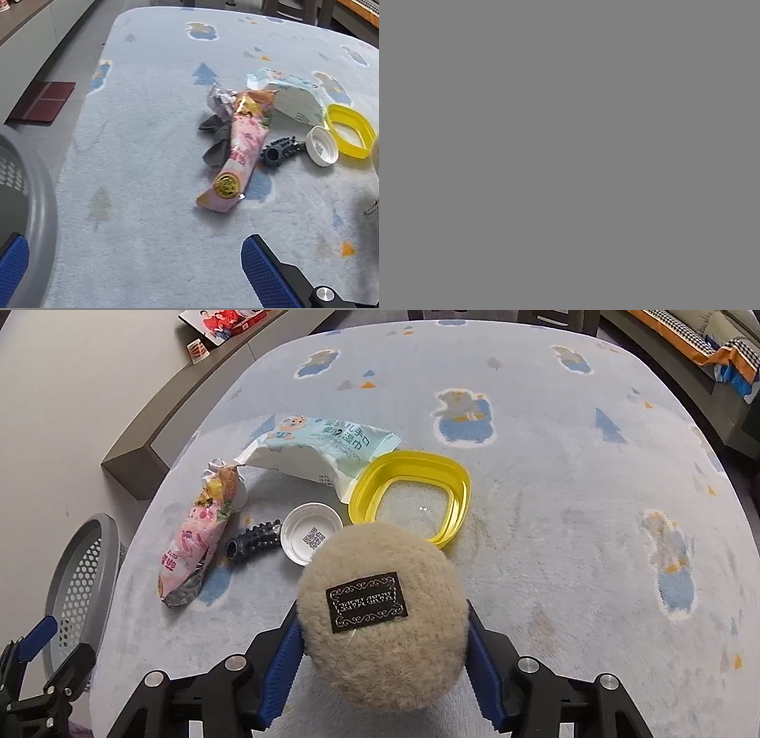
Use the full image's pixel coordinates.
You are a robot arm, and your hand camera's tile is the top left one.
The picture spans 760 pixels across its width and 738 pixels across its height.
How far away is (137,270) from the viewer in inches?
6.41

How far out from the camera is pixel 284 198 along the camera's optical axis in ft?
0.715

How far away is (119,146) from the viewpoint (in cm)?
23.5

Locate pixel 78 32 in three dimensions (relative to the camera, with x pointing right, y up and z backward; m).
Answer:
(-0.644, 0.747, -1.427)

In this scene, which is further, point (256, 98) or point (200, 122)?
point (200, 122)

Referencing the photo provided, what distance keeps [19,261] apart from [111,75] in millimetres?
270

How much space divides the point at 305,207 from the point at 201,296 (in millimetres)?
117

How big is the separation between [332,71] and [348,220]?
29.6 cm

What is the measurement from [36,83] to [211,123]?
1.052m

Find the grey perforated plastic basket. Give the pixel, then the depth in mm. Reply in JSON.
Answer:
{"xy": [43, 192], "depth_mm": 170}

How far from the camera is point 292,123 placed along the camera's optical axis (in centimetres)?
28.9

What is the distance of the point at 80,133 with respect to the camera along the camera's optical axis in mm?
241

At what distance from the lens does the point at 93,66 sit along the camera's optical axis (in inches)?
45.45

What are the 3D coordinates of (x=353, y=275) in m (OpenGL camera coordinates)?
(0.138, -0.093, -0.174)

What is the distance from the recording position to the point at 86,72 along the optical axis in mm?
1110

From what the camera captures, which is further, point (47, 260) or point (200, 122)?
point (200, 122)

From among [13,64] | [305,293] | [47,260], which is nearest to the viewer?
[305,293]

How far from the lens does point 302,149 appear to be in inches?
10.11
